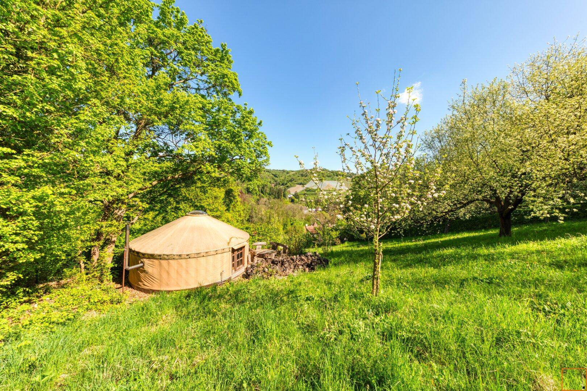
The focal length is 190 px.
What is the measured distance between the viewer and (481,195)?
399 inches

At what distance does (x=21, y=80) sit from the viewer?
5.45 metres

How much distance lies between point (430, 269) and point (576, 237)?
6503 mm

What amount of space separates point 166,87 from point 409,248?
61.9 feet

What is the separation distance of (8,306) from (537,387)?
44.1ft

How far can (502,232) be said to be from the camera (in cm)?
1130

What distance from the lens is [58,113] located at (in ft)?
21.9

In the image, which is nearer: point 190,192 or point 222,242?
point 222,242

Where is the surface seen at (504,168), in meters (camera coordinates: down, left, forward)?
(-1.34, -10.62, 9.40)

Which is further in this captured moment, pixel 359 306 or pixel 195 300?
pixel 195 300

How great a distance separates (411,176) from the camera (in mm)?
4758

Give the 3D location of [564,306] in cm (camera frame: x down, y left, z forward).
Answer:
(205, -501, 346)

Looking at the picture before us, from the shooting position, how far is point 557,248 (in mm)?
6508

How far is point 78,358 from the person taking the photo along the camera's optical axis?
3422 millimetres

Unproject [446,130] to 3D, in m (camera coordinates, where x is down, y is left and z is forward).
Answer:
(-5.65, -13.31, 16.27)

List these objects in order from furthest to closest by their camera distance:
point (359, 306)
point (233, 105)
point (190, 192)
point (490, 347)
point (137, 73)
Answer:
point (190, 192) → point (233, 105) → point (137, 73) → point (359, 306) → point (490, 347)

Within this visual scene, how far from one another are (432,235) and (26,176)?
30.6 m

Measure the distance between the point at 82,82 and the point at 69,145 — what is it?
7.71 feet

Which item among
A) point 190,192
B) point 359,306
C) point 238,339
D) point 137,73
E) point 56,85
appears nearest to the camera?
point 238,339

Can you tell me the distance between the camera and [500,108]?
10.4 metres

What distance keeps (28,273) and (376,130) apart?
48.3ft

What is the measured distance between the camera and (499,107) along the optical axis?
10.5m

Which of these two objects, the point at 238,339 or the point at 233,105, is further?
the point at 233,105
